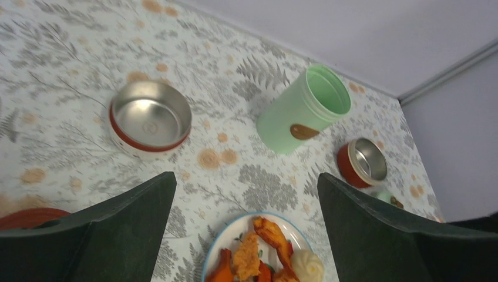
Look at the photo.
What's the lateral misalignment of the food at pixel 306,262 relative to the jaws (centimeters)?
Right by 9 cm.

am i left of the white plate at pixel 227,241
No.

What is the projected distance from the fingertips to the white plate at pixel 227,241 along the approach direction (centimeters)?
Around 5 cm.

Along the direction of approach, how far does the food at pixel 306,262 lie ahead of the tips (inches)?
Around 1 in.

